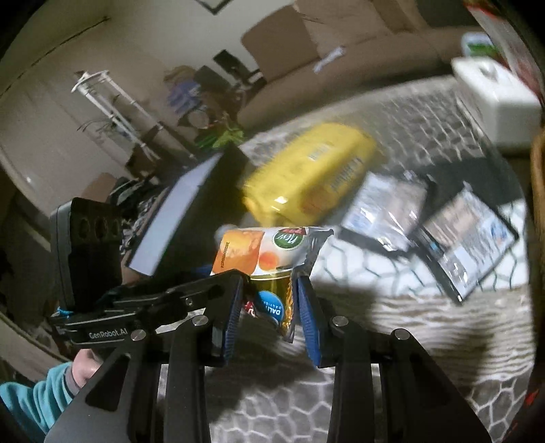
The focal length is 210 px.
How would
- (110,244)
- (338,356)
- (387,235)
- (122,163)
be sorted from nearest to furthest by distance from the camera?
(338,356) → (110,244) → (387,235) → (122,163)

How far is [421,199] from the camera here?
0.664 ft

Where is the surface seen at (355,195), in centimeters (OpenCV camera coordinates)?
(12.9, -4.6, 28.9)

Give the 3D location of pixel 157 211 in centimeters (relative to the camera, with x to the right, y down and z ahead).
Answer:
(-33.2, -4.4, 56.5)

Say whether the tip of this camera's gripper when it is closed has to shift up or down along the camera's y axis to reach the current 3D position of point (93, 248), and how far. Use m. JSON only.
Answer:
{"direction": "up", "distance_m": 0.019}

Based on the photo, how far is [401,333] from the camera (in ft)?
0.207

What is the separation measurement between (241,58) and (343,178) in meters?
1.872

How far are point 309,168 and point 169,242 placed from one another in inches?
9.60

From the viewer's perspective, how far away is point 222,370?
249mm

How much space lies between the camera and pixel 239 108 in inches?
50.04

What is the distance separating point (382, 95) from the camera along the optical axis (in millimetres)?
391

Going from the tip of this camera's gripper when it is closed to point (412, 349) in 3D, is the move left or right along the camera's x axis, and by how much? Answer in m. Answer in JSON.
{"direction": "right", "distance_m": 0.053}

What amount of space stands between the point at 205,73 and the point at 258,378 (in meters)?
2.174

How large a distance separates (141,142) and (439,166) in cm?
150.6

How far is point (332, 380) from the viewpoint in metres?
0.165

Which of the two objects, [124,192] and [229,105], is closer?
[124,192]

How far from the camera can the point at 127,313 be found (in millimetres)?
87

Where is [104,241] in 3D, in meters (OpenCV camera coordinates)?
(-0.143, 0.013, 0.142)

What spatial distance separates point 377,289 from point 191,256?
290mm

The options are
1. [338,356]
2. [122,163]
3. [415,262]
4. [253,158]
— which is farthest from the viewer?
[122,163]

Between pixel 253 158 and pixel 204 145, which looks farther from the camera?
pixel 204 145

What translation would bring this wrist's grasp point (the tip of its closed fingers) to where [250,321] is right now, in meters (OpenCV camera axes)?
(-0.026, 0.100, 0.148)

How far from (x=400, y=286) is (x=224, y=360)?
0.639ft

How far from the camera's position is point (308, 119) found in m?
0.544

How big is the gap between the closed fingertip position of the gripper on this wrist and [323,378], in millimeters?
143

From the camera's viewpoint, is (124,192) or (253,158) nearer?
(253,158)

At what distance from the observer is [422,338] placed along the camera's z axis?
0.441ft
